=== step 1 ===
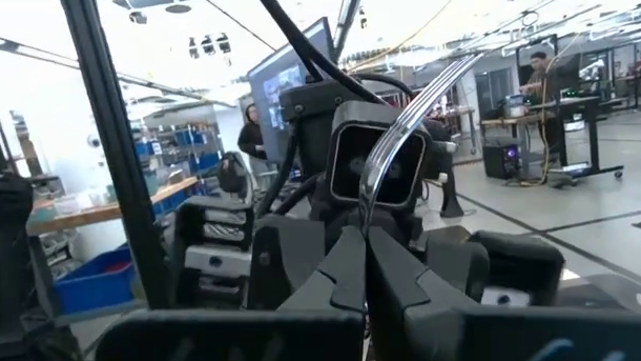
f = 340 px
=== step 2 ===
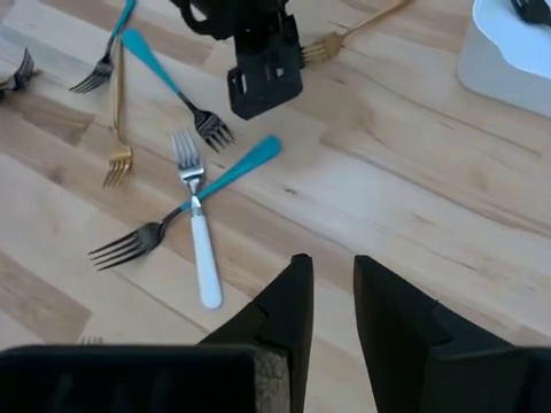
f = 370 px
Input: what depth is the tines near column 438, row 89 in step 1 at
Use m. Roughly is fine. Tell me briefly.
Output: Maybe 0.1 m.
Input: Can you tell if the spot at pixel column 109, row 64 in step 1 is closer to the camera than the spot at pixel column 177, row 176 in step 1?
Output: yes
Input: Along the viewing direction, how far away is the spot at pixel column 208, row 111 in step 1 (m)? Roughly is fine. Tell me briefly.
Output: Maybe 5.0 m.
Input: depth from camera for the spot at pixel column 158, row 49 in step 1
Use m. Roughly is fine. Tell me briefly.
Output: About 4.8 m.
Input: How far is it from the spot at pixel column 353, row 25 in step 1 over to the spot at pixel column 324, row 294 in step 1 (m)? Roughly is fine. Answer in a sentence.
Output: It comes to 5.5 m.
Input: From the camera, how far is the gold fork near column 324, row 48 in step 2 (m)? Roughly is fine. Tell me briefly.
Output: Roughly 0.4 m from the viewpoint.
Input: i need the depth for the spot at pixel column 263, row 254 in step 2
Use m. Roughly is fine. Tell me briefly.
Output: Somewhere near 0.3 m.
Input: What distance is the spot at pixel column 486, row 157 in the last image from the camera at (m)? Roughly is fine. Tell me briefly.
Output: 0.3 m from the camera.
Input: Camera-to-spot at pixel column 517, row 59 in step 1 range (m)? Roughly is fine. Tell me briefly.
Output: About 5.1 m from the camera.
